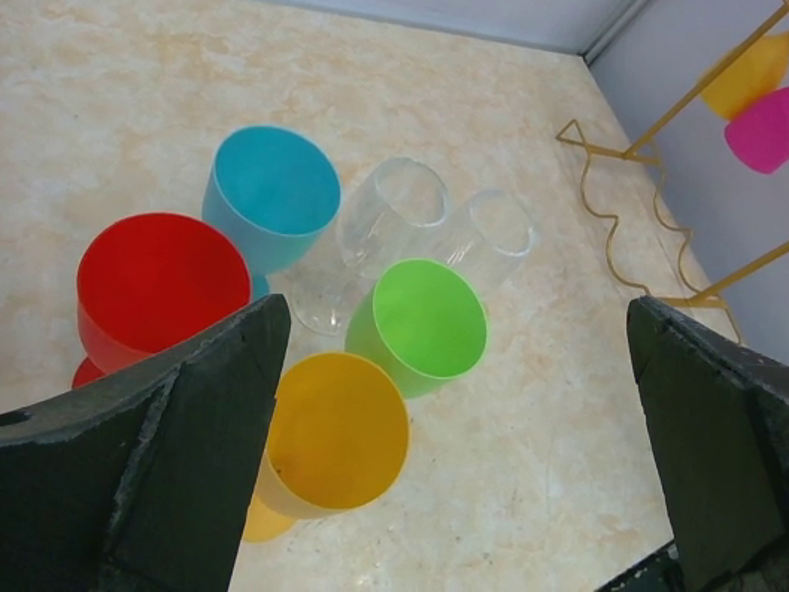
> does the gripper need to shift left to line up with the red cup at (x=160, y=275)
Yes.
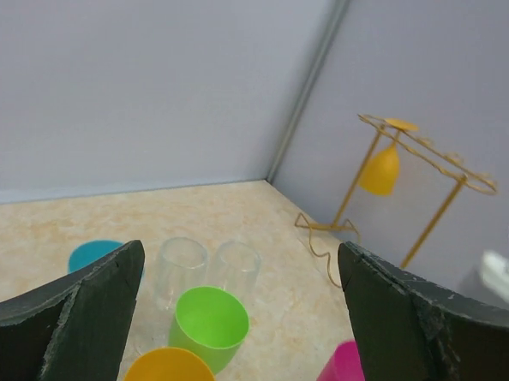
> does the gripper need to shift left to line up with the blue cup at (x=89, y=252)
Yes.
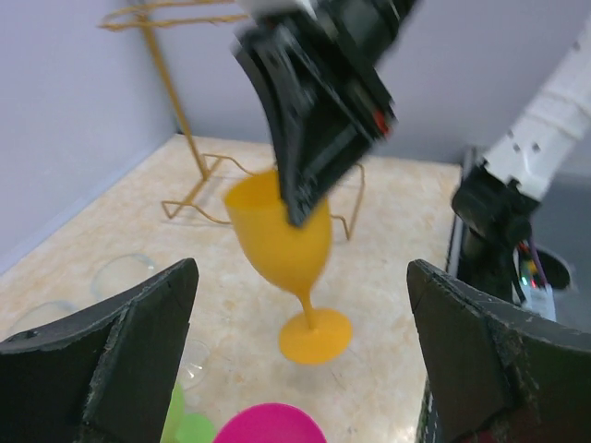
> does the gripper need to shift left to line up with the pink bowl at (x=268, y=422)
Yes.
